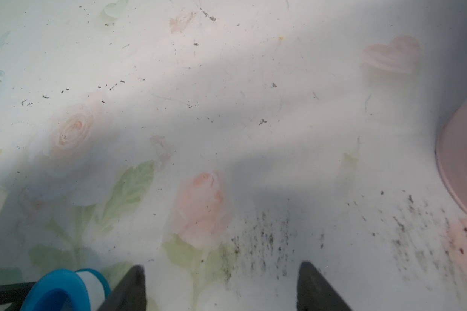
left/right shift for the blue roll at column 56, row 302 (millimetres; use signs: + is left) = +107
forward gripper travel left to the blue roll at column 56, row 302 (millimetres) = 41
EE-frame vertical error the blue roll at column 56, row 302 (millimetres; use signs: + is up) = -86
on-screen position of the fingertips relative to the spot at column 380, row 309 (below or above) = above
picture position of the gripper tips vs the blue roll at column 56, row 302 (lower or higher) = higher
